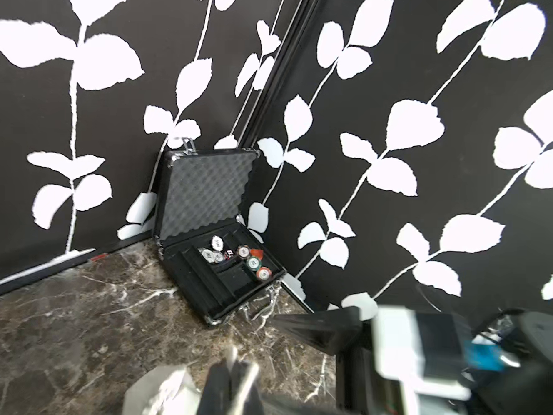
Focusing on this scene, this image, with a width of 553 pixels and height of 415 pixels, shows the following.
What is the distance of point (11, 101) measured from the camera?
30.1cm

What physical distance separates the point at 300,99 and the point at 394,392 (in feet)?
2.132

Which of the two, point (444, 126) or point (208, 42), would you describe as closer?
point (208, 42)

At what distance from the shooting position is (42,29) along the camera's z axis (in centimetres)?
29.1

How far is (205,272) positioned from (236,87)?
416 millimetres

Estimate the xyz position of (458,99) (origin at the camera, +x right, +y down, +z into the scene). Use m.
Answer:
(0.338, -0.192, 0.606)

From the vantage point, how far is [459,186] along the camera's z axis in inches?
25.01

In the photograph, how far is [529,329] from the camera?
218 mm

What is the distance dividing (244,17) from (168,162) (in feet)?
0.984

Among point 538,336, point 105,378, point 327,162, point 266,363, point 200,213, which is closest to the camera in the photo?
point 538,336

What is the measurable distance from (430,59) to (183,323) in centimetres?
69.1

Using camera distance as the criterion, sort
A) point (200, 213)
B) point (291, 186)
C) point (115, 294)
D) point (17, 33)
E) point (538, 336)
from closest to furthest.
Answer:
1. point (538, 336)
2. point (17, 33)
3. point (115, 294)
4. point (200, 213)
5. point (291, 186)

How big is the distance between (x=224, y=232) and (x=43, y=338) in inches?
18.76

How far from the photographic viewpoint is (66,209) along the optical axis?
45.7 centimetres

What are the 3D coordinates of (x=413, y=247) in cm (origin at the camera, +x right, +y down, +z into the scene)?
(30.4, 8.7, 69.9)

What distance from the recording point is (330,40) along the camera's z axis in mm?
683

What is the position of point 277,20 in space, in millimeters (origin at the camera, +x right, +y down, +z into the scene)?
(-3, -384, 636)

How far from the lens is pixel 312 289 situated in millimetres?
846

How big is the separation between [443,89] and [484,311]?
436 millimetres

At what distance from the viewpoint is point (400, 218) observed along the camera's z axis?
27.51 inches

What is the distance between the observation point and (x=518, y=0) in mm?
543

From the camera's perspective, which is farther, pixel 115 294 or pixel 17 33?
pixel 115 294

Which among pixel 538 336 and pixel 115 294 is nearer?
pixel 538 336
